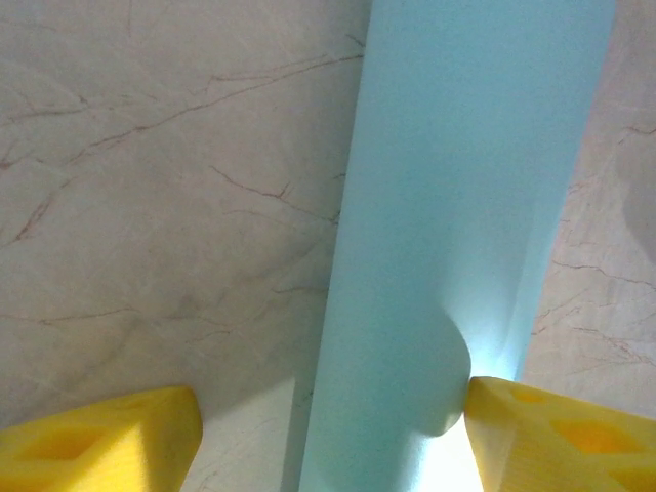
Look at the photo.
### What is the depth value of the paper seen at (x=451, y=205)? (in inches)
3.3 inches

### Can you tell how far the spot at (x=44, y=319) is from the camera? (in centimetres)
7.5 centimetres

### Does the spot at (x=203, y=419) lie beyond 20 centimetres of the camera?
nope

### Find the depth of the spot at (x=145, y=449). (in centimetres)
7.3 centimetres

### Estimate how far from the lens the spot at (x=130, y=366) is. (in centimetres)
8.4 centimetres

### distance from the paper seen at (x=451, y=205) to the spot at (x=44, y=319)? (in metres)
0.083 metres

